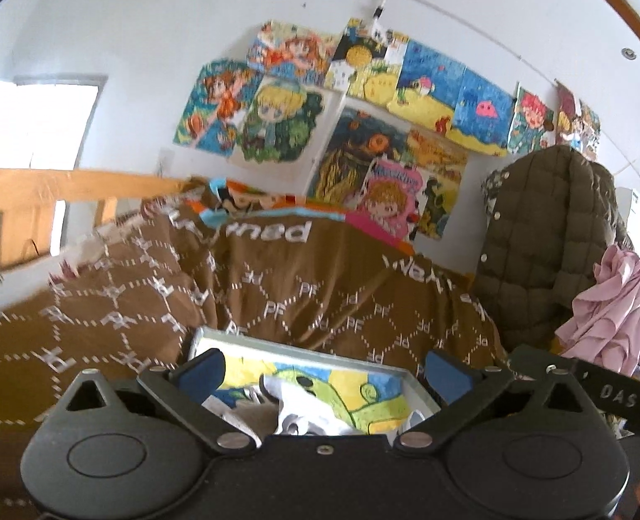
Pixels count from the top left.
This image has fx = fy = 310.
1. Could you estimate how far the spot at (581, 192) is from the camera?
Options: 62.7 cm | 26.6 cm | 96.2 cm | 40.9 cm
62.7 cm
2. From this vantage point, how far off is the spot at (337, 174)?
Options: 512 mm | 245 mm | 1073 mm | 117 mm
1073 mm
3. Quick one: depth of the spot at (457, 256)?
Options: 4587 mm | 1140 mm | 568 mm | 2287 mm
1140 mm
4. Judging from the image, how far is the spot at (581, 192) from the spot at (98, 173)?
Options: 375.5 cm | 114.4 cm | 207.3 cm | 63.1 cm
114.4 cm
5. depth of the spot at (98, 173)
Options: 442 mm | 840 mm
442 mm
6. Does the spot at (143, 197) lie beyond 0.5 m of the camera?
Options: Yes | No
Yes
